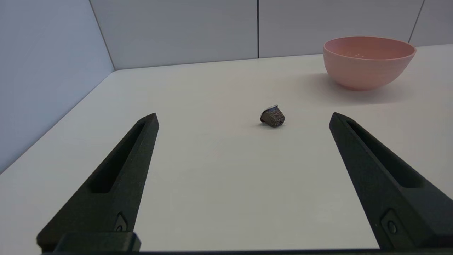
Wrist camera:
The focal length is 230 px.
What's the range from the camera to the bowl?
Approximately 360 mm.
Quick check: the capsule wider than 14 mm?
yes
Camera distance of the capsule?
Maybe 345 mm.
